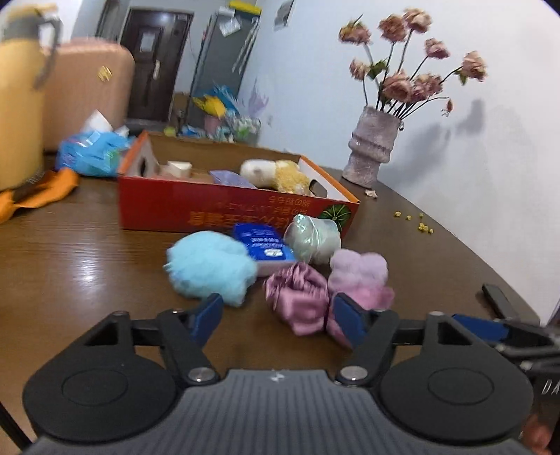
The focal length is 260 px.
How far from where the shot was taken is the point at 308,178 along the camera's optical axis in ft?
1.540

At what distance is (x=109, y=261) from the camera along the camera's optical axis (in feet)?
0.738

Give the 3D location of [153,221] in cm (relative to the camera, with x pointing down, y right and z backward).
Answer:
(-1.4, -14.8, -28.1)

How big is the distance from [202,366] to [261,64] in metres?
2.649

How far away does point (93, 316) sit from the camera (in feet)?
0.549

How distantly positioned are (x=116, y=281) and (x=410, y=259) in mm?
442

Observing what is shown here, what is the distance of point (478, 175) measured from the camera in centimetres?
57.7

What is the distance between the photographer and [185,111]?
2.772 meters

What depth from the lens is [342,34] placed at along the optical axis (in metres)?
0.421

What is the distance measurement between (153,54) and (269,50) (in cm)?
272.4

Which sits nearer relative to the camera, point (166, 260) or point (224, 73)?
point (166, 260)

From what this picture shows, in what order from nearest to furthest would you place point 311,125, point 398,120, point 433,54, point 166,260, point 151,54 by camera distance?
point 166,260 < point 433,54 < point 398,120 < point 311,125 < point 151,54

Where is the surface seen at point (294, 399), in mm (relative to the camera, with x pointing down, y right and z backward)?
(37, 3, -49)

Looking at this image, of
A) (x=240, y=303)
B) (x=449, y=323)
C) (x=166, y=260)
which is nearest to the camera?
(x=449, y=323)

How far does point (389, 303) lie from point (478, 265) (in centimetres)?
51.5

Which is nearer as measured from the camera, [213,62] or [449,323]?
[449,323]

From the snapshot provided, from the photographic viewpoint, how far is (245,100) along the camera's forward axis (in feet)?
8.033

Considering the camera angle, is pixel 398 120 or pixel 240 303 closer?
pixel 240 303

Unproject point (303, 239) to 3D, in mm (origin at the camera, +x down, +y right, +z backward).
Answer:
(7, 28, -296)

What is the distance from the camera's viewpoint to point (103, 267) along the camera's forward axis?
0.707 ft

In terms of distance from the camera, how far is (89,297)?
0.592ft

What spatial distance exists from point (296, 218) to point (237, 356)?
17.3 cm

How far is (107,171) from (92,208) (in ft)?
0.319
